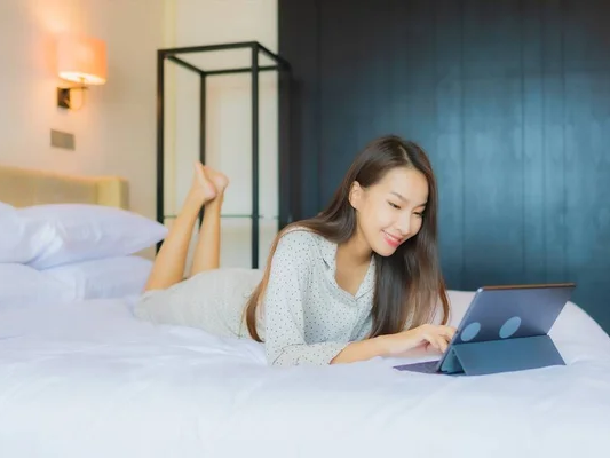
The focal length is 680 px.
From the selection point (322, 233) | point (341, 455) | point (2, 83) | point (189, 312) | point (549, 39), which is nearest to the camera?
point (341, 455)

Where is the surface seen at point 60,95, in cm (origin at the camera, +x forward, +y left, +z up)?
(271, 97, 53)

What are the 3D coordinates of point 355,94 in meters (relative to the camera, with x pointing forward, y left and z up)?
(3.49, -0.26, 0.69)

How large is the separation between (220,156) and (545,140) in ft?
5.51

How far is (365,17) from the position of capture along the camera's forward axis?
3475mm

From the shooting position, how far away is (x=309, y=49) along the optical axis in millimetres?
3559

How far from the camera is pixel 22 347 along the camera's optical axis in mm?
1400

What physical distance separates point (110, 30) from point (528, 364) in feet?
8.54

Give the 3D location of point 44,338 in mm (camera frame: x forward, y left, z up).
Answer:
(1504, 571, -239)

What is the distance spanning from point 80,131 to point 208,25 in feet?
4.04

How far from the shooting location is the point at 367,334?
1.60 meters

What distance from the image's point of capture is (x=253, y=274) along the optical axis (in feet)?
6.55

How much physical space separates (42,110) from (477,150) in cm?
198

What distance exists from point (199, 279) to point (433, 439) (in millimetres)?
1170

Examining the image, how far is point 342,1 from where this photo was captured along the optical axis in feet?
11.5

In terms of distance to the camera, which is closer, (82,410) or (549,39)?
(82,410)

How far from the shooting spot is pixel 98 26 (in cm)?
301

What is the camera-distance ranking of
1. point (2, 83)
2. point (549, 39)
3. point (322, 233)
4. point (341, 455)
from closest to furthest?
point (341, 455) < point (322, 233) < point (2, 83) < point (549, 39)

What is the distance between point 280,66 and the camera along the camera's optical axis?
11.5 feet

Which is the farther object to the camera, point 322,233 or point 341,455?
point 322,233

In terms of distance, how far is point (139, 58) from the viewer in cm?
333

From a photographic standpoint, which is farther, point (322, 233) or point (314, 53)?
point (314, 53)

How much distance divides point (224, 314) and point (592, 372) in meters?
0.98
